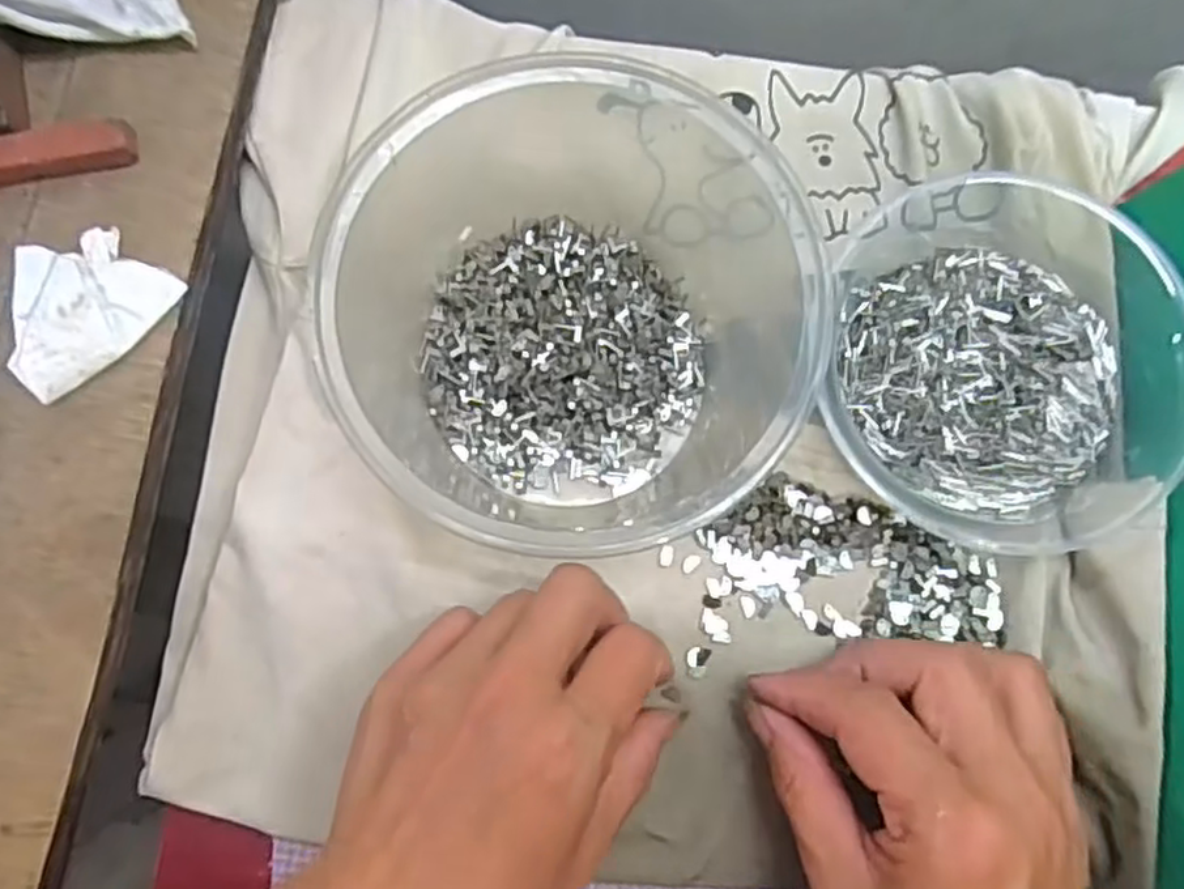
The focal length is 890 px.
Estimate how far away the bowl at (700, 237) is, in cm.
28.3
